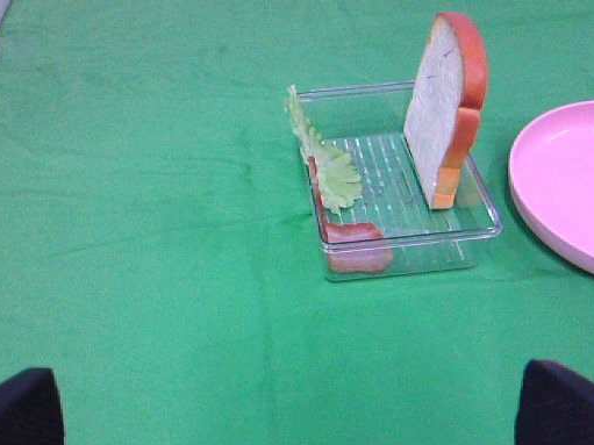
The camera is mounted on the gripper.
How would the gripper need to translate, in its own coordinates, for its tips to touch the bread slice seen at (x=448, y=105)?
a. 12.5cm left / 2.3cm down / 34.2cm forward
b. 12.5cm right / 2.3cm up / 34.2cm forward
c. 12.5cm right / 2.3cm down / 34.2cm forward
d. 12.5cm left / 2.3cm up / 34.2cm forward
b. 12.5cm right / 2.3cm up / 34.2cm forward
